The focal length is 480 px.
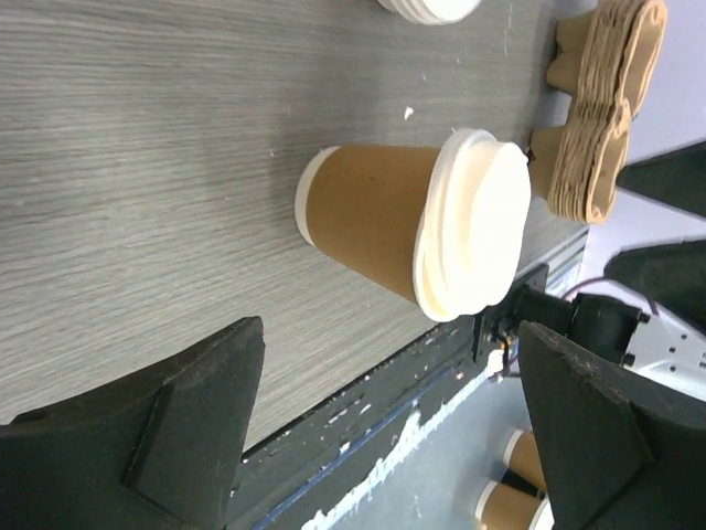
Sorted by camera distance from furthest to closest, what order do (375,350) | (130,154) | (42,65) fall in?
(375,350) > (130,154) > (42,65)

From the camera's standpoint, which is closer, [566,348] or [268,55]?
[566,348]

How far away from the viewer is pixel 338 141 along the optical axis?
0.905 feet

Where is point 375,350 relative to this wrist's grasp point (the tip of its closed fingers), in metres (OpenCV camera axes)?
(0.007, 0.048, 0.223)

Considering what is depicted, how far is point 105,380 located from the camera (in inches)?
8.33

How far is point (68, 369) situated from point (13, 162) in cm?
8.2

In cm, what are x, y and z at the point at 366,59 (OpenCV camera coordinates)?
(0.8, -11.8, 27.3)

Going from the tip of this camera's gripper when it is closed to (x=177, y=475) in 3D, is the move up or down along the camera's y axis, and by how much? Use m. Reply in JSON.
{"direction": "down", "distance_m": 0.021}

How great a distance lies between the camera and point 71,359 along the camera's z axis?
0.651 feet

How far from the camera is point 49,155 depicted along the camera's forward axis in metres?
0.17

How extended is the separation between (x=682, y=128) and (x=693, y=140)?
0.93 inches

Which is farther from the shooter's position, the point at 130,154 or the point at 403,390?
the point at 403,390

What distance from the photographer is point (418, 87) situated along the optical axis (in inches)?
12.46

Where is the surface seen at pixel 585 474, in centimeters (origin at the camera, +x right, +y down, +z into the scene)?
(4.7, 4.2, 9.1)

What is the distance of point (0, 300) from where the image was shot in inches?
6.87

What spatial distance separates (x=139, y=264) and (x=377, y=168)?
0.11 metres

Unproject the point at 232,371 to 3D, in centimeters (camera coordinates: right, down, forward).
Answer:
(-3.0, 2.7, 12.3)

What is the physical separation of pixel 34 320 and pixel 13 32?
97 millimetres

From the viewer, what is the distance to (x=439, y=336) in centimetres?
45.4

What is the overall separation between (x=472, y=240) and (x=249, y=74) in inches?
4.92

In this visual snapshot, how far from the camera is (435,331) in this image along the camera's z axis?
1.448 feet

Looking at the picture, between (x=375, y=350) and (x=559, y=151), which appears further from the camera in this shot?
(x=559, y=151)

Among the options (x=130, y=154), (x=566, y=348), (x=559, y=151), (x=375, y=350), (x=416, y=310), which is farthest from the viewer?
(x=559, y=151)

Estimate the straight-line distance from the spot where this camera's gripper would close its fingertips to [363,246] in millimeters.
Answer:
84

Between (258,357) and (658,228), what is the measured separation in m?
0.78

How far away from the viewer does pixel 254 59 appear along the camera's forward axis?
0.723 feet

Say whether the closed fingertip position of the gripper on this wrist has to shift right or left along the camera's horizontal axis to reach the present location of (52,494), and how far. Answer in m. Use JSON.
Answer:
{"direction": "left", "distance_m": 0.049}
